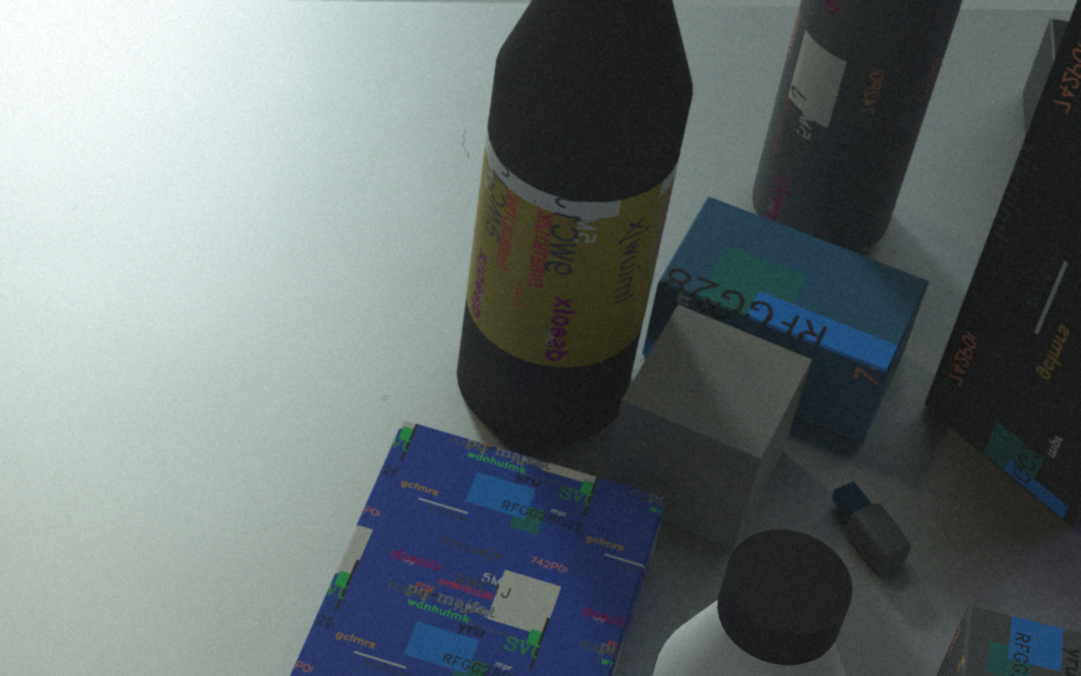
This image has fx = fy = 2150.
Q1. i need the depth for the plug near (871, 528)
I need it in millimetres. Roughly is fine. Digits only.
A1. 702

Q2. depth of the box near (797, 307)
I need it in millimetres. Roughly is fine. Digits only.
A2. 728

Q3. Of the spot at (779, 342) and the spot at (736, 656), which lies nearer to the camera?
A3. spot at (736, 656)

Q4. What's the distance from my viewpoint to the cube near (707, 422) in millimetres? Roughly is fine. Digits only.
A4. 677

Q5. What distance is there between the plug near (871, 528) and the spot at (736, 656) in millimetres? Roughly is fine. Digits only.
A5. 201

